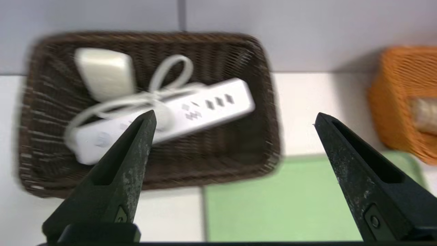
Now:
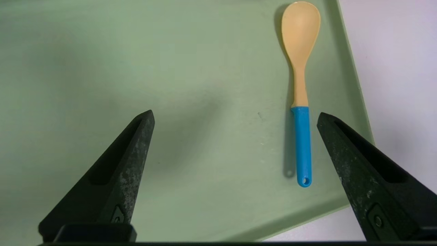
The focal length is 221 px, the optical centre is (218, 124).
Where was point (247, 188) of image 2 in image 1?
out of view
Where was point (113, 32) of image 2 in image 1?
[301, 183]
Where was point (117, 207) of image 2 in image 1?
on the gripper
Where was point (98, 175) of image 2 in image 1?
on the gripper
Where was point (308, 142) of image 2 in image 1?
out of view
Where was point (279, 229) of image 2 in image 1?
out of view
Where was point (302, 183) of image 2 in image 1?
out of view
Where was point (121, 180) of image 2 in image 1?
on the gripper
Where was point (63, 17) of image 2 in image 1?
[278, 171]
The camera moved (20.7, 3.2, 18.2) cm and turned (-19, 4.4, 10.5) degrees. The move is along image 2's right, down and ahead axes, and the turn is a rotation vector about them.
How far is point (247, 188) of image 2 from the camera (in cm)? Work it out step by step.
Match in image 1: out of view, so can't triangulate
Depth by eye ≈ 21.6 cm
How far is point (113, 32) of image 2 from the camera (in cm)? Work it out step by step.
Match in image 1: (301, 183)
Lens distortion: small
Corrected for the turn = (301, 183) rotated by (19, -4.4, -10.5) degrees = (283, 94)
Parallax in x = 283 - 113 = 170 px
Pixels from centre = 283 - 218 = 65 px
Depth = (focal length * move right - pixels from centre * move ahead) / parallax = (221 * 20.7 - 65 * 18.2) / 170 = (4574.7 - 1183) / 170 = 3391.7 / 170 = 20.0 cm
